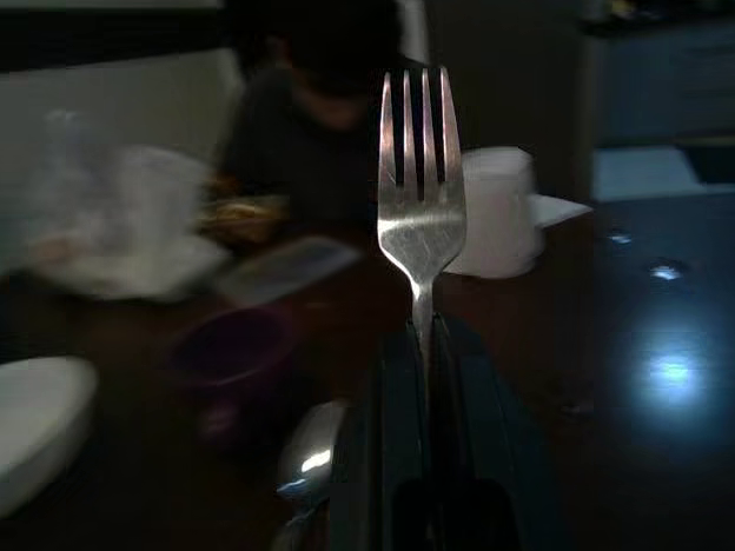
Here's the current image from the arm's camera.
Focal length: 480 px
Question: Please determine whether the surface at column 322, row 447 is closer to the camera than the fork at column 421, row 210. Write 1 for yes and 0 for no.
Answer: 0

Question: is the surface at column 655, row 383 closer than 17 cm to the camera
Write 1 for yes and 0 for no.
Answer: 0

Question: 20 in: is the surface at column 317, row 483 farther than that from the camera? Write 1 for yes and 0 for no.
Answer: 0

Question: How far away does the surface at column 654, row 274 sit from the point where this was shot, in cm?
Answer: I'd say 44.6 cm.

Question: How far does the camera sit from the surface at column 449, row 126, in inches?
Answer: It's roughly 5.3 in from the lens.

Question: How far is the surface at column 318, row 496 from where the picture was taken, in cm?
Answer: Around 27.0 cm.

